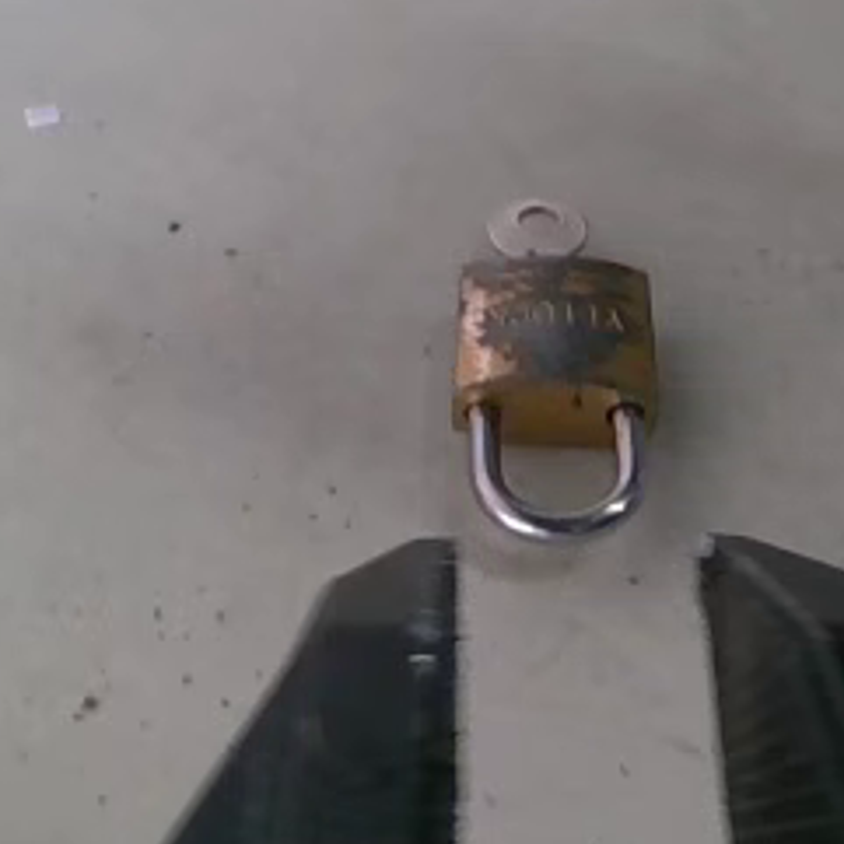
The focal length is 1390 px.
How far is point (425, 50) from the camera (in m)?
0.216
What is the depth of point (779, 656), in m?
0.081
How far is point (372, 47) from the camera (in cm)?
21.6
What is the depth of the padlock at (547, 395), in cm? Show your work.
Physical size ≈ 2.3 cm
Edges: (457, 395), (656, 395)
Size in pixels = 656 - 457 = 199 px
Distance from the camera = focal length * physical size / size in pixels = 1390 * 2.3 / 199 = 16.1 cm
